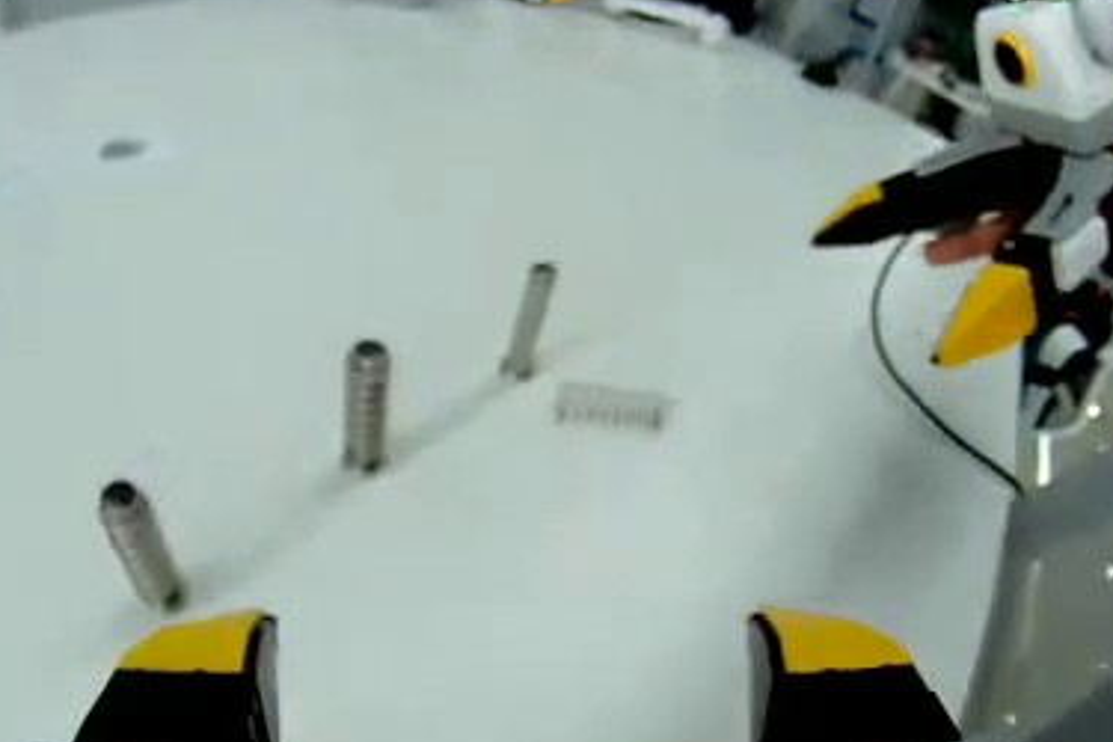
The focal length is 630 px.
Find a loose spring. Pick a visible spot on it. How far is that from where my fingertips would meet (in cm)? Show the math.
Where the fingertips would meet: at (521, 621), depth ≈ 11.6 cm
Loose spring: at (612, 402), depth ≈ 28.4 cm
Ahead = object depth - fingertip depth = 28.4 - 11.6 = 16.8 cm
Right of the fingertips ≈ 4.6 cm
Down from the fingertips ≈ -2.4 cm
Total distance = √(ahead² + right² + down²) = √(16.8² + 4.6² + (-2.4)²) = 17.6 cm
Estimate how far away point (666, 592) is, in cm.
21.3
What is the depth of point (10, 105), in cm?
43.5
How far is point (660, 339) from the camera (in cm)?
33.5
